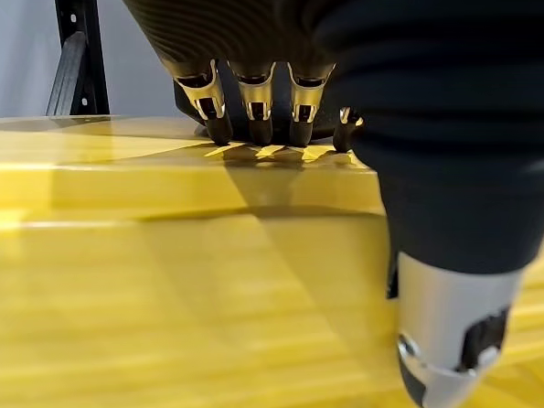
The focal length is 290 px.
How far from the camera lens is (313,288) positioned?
0.093 metres

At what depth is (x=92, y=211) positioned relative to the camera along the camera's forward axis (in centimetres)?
7.9

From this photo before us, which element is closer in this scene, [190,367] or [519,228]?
[519,228]

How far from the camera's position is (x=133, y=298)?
0.270 ft

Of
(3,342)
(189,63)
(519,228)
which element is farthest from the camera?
(189,63)

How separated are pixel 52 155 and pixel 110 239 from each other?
39mm

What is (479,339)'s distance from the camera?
0.070m

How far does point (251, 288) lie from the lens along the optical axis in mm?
88

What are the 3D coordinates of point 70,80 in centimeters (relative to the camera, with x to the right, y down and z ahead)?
(-31.5, -19.4, 46.1)

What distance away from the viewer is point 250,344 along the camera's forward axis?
9.2 cm

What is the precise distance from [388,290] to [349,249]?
1.7 cm

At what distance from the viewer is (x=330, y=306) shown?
95 mm

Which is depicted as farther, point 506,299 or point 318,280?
point 318,280

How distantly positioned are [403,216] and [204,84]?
0.353 feet

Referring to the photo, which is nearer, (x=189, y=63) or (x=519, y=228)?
(x=519, y=228)

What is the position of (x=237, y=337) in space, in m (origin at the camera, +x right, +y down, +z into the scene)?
(-0.011, 0.043, 0.091)

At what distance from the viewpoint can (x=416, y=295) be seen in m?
0.073

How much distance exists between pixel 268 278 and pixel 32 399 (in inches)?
3.04

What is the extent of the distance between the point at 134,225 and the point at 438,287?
0.080 meters

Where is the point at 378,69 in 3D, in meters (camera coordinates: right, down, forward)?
(0.021, -0.026, 0.057)

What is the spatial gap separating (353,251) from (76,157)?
0.093m

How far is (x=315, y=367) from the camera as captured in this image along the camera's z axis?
0.099 metres

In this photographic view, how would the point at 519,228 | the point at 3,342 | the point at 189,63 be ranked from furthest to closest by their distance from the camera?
the point at 189,63
the point at 3,342
the point at 519,228
